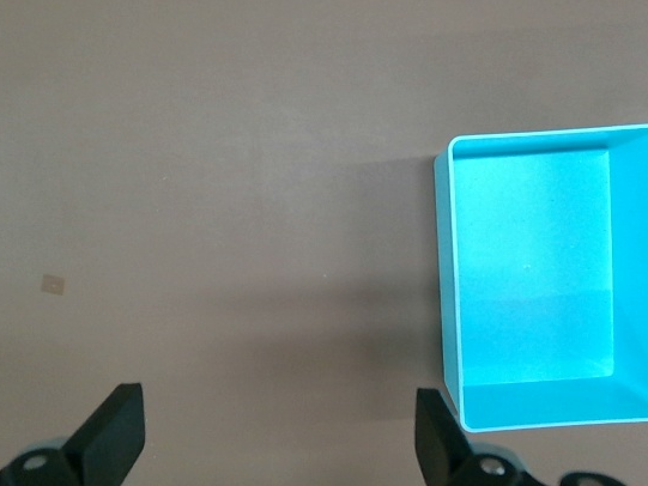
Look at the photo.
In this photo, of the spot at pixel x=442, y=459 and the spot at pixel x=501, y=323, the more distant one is the spot at pixel x=501, y=323.
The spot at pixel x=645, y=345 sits 21.5 inches from the camera.
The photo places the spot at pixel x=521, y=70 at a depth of 22.7 inches.
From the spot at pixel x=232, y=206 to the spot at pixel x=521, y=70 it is 15.8 inches.
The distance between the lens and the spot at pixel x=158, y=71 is 22.6 inches.
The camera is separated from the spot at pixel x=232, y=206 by 23.1 inches.
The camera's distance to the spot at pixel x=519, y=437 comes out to 24.2 inches.
